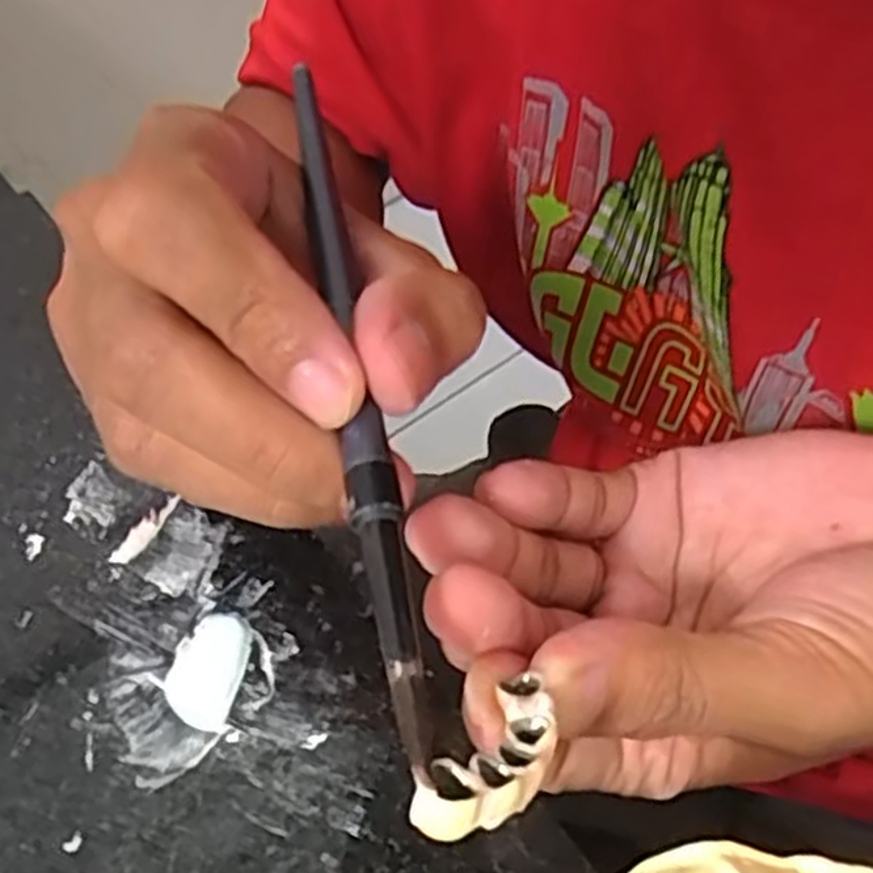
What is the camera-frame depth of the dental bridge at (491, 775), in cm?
12.9
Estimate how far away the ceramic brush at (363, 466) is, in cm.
16.4
